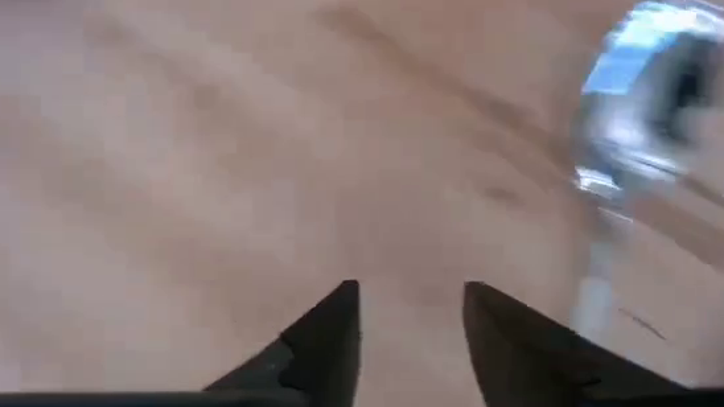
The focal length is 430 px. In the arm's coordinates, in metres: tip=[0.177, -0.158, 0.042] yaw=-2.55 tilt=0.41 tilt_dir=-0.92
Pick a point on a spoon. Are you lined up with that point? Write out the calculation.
Spoon: at (644, 109)
Where the gripper would land: (408, 284)
Gap right in the picture ≈ 0.079 m
Gap up in the picture ≈ 0.060 m
Picture right, in the arm's axes = (cos(yaw), sin(yaw)) = (cos(-2.55), sin(-2.55)) = (-0.830, -0.558)
Picture up, in the arm's axes = (-sin(yaw), cos(yaw)) = (0.558, -0.830)
Move = gap right × picture right + gap up × picture up = 0.079 × (-0.830, -0.558) + 0.060 × (0.558, -0.830) = (-0.032, -0.094) m
New position = tip + move = (0.177, -0.158) + (-0.032, -0.094) = (0.145, -0.252) m
Length of the move = √((-0.032)² + (-0.094)²) = 0.099 m
Lined up (within 0.02 m)? 0.099 ≥ 0.02, so no
